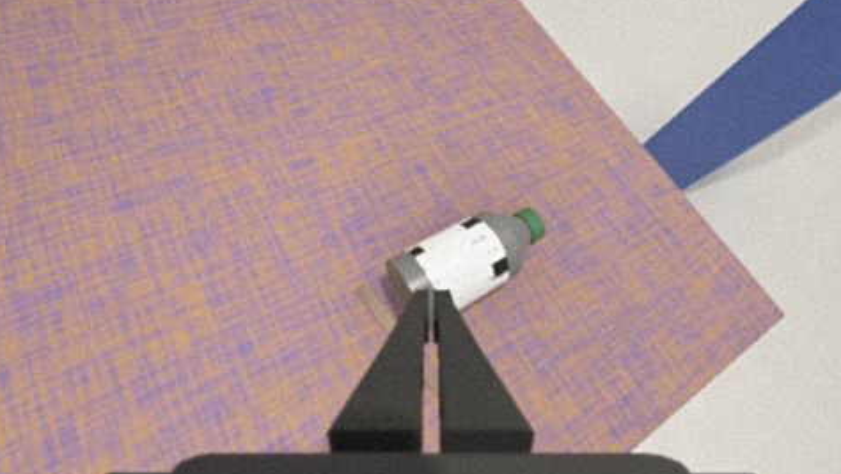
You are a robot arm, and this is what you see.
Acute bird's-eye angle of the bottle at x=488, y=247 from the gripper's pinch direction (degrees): 32
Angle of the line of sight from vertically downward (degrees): 23
